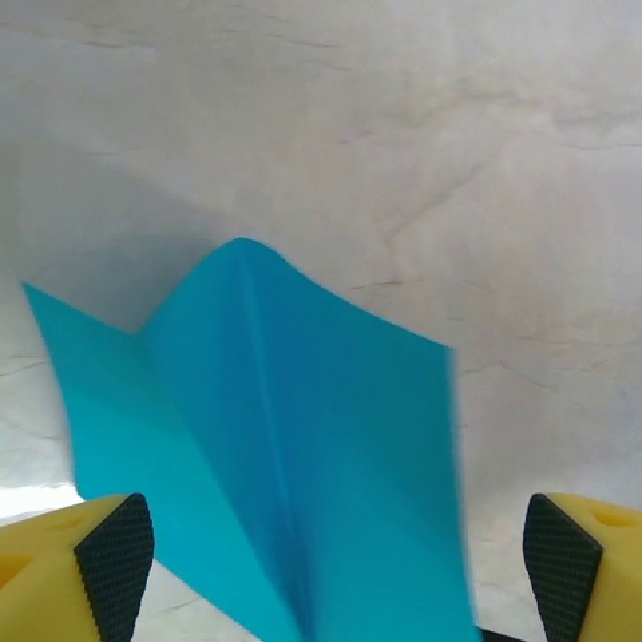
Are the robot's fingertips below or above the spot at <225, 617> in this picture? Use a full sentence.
The robot's fingertips appear above the spot at <225, 617> in the picture.

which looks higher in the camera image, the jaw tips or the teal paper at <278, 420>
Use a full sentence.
The teal paper at <278, 420> is higher in the camera image.

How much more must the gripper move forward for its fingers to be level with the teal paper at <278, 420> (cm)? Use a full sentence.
Along where the gripper points, the separation between its tips and the teal paper at <278, 420> is 7.9 cm.

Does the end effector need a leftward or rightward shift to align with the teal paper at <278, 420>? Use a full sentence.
To reach the teal paper at <278, 420>, the hand has to go left.

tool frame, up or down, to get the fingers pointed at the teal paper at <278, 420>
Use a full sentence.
To aim directly at the teal paper at <278, 420>, the end effector must shift, in its own frame, down.

